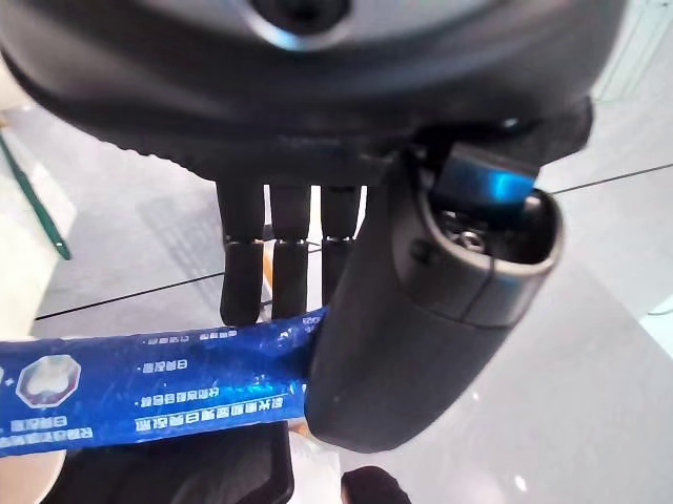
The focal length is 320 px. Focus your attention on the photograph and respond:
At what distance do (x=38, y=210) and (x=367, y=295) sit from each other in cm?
45.2

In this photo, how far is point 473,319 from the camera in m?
0.053

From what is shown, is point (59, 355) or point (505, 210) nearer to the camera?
point (505, 210)

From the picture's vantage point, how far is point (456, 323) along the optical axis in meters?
0.054

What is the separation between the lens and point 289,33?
0.129 ft

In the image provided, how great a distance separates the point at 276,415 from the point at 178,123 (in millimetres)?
98

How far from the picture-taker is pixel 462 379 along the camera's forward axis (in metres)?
0.062

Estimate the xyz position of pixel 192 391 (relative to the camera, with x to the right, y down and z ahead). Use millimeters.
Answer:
(-46, 42, 103)

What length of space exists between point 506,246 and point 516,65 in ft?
0.087

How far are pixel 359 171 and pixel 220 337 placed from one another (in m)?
0.082

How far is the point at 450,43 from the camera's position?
4.0cm

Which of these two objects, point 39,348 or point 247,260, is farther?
point 247,260

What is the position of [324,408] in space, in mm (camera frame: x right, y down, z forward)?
(-3, 40, 87)

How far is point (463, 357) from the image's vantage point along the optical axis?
58 mm

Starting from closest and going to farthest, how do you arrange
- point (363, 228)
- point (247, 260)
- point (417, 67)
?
point (417, 67), point (363, 228), point (247, 260)

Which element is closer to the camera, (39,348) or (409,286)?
(409,286)

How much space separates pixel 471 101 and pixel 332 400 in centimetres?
7.3

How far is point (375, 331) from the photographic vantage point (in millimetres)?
62

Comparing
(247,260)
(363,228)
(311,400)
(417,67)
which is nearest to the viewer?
(417,67)

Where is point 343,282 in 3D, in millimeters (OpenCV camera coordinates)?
(2, 4, 70)

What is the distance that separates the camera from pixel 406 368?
0.063m

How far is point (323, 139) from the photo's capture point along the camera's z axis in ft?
0.175

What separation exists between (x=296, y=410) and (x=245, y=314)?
1.72 inches
